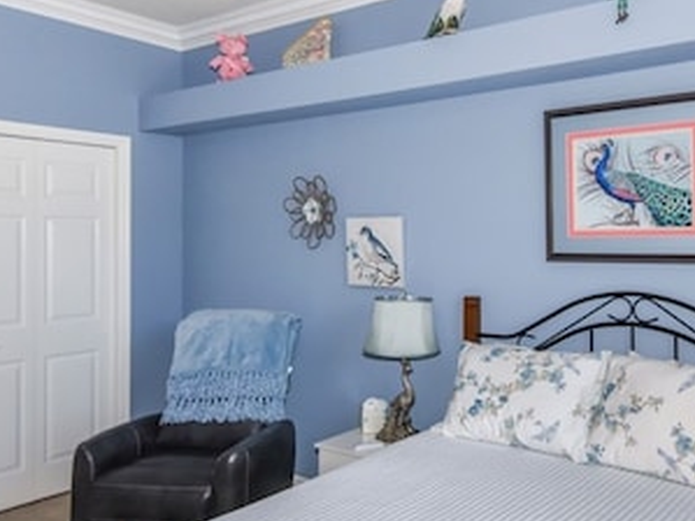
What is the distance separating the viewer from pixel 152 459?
3.27 meters

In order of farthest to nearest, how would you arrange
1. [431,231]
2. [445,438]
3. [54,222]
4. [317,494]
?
[54,222] > [431,231] > [445,438] > [317,494]

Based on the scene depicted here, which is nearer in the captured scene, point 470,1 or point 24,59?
point 470,1

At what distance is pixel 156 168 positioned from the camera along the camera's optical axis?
14.8 feet

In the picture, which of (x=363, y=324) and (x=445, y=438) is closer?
(x=445, y=438)

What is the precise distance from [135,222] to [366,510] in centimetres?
286

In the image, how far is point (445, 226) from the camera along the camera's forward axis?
10.9 feet

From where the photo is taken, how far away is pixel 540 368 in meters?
2.54

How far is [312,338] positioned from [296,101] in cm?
130

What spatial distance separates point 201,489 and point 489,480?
120 cm

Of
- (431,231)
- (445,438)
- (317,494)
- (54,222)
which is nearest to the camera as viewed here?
(317,494)

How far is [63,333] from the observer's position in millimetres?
4194

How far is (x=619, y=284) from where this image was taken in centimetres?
271

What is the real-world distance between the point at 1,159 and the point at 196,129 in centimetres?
102

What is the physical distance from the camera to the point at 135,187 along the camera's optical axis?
4422mm

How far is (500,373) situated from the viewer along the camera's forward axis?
8.64 feet

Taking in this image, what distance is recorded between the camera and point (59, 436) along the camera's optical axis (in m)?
4.21

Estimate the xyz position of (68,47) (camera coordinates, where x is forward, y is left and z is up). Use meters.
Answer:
(4.09, 1.50, 1.18)

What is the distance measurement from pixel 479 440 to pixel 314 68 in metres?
1.94

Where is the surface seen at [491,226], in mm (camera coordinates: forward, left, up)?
(3134, -670, 156)

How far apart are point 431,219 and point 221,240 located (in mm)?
1573

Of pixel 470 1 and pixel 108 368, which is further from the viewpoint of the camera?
pixel 108 368

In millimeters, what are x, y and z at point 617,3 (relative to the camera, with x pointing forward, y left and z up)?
(2374, -976, 929)
